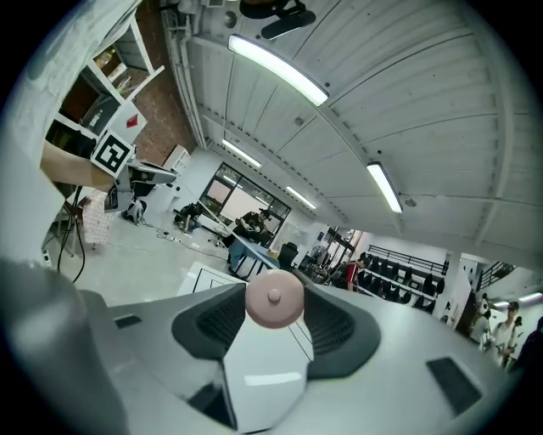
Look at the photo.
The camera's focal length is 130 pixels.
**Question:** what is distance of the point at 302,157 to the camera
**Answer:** roughly 2.690 m

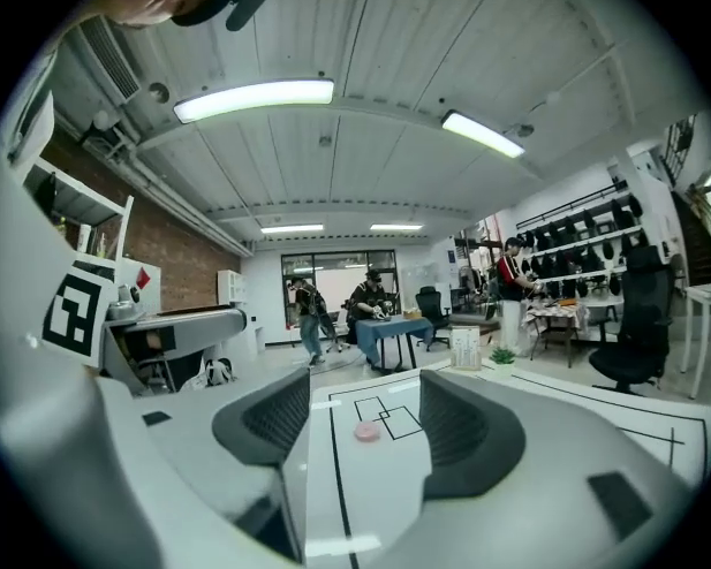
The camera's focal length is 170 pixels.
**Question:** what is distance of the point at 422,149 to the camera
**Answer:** roughly 1.859 m

